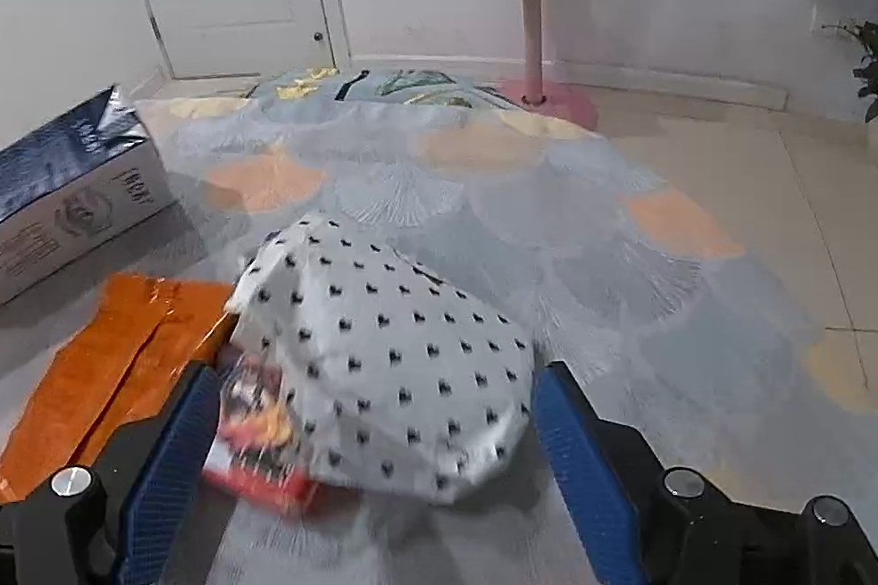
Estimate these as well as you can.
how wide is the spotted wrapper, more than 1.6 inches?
yes

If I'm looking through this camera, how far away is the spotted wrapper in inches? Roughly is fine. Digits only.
6

